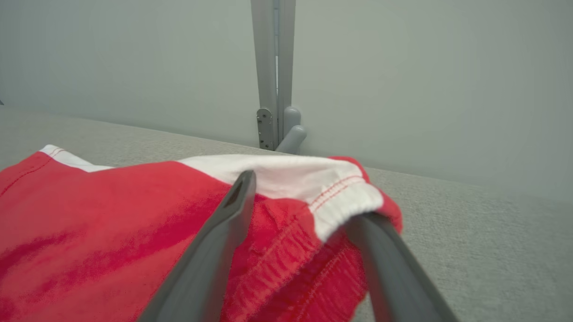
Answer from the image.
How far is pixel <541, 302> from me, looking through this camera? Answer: 11.8 centimeters from the camera.
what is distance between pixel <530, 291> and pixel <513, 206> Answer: My estimate is 6.5 centimeters.
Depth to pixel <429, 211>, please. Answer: Pixel <429, 211> sits about 16.0 centimeters away.
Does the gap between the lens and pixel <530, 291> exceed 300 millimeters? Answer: No.
